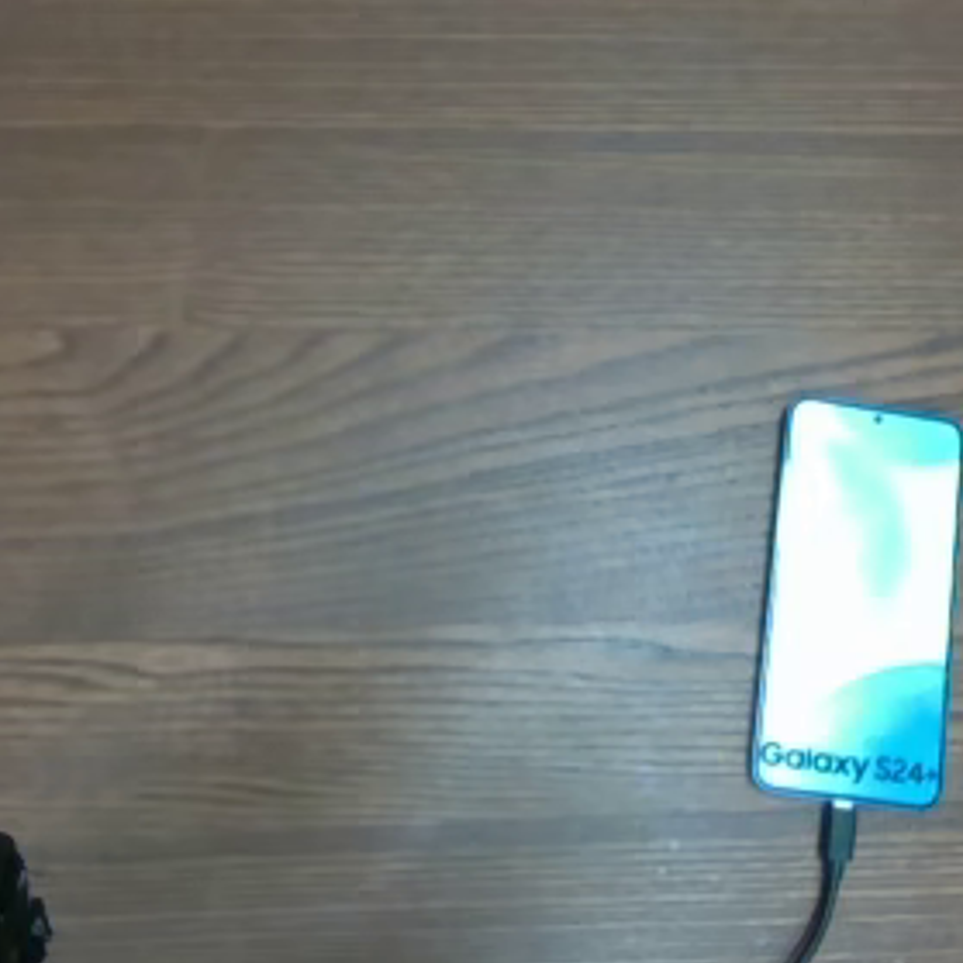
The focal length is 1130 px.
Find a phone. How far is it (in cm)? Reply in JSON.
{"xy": [861, 602], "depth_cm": 44.5}
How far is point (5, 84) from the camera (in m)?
0.457
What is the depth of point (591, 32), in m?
0.491
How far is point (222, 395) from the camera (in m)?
0.442
